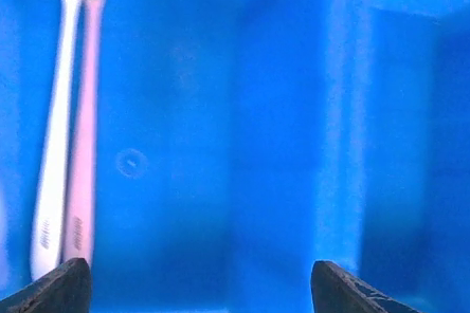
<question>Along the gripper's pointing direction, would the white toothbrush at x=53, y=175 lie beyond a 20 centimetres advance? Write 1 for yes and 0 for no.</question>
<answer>0</answer>
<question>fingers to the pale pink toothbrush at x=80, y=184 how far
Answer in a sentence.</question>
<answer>From the end effector fingertips to the pale pink toothbrush at x=80, y=184 it is 14.2 centimetres.</answer>
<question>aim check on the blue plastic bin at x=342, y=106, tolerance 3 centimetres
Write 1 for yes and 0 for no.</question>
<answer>0</answer>
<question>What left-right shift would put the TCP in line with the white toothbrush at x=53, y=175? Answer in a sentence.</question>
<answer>To line the gripper up with the white toothbrush at x=53, y=175, it needs to move 8.5 centimetres left.</answer>
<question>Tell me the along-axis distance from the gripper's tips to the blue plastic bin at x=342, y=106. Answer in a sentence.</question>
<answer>Looking down the gripper's axis, the fingertips are behind the blue plastic bin at x=342, y=106 by 8.2 centimetres.</answer>
